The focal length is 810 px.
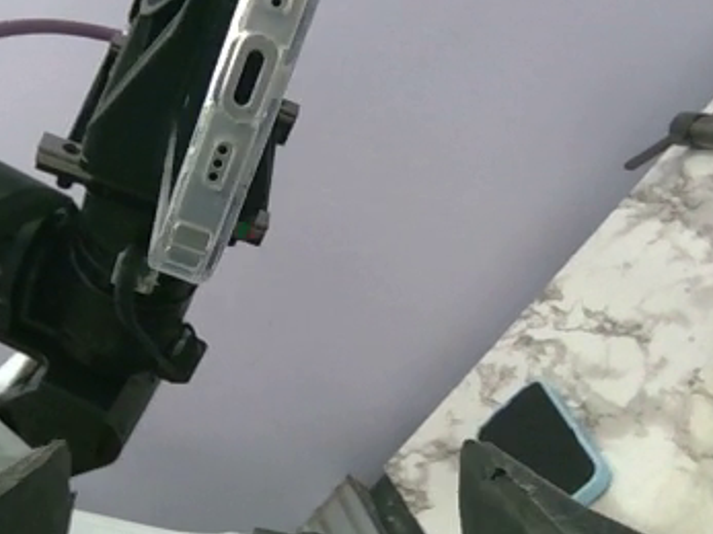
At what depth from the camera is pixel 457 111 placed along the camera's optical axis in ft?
2.553

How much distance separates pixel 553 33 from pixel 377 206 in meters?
0.228

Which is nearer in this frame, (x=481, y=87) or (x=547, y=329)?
(x=547, y=329)

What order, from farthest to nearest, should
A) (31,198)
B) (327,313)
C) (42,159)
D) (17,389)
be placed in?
(327,313) → (17,389) → (31,198) → (42,159)

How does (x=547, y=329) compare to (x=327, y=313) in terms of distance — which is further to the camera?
(x=327, y=313)

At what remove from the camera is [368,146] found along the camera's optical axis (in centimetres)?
76.4

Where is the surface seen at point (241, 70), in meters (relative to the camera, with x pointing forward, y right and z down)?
(0.118, -0.017, -0.028)

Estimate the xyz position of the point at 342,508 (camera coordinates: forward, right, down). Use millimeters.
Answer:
(783, -14, 240)

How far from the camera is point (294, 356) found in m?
0.775

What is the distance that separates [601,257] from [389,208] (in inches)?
7.72

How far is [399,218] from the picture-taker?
779 mm

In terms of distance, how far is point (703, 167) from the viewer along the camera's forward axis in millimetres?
718

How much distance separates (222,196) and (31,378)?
11.51 inches

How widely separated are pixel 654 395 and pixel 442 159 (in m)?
0.316

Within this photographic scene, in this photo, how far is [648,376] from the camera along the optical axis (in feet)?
1.892

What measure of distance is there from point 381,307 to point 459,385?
0.117 metres

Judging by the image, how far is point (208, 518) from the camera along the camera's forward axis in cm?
77.9

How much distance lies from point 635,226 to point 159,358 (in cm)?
51.0

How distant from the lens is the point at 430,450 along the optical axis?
0.731 meters

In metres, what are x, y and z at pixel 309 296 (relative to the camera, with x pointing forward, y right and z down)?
(0.770, -0.046, 0.029)

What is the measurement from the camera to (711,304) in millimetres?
581

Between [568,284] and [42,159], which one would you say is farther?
[568,284]

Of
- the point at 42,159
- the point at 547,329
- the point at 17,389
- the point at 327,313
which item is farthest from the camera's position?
the point at 327,313
